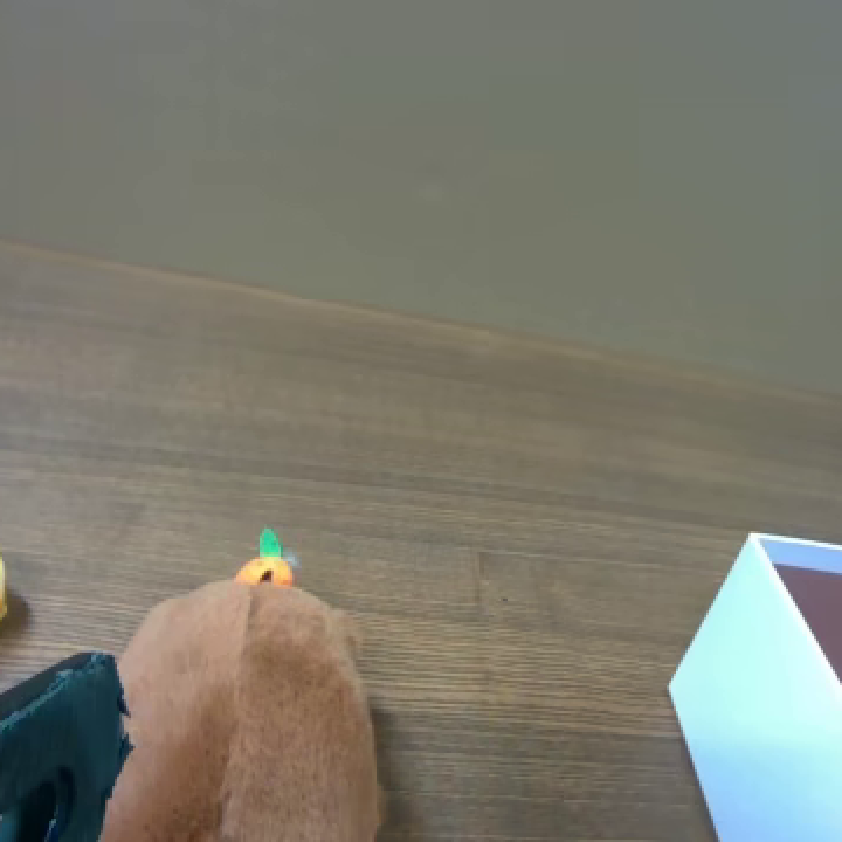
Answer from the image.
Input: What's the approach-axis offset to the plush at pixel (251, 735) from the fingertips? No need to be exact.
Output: The forward distance from the fingertips along the gripper's axis to the plush at pixel (251, 735) is 6 centimeters.
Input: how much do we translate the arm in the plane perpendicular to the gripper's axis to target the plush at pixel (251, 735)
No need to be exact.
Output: The sideways and vertical offset from the gripper's axis to the plush at pixel (251, 735) is 6 centimeters to the left and 8 centimeters down.
